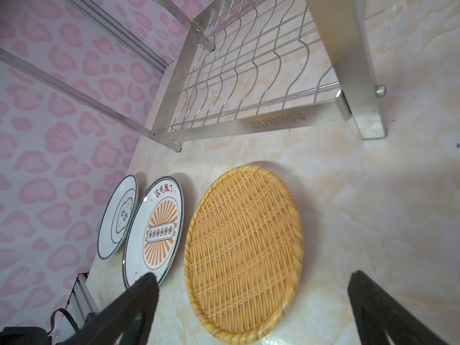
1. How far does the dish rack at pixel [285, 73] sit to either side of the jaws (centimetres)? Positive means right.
5.0
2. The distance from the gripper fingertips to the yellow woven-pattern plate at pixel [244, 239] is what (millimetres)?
142
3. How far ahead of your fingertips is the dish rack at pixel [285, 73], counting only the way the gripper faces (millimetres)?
267
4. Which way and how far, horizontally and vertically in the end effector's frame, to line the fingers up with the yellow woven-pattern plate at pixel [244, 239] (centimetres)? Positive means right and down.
(-0.9, 8.4)
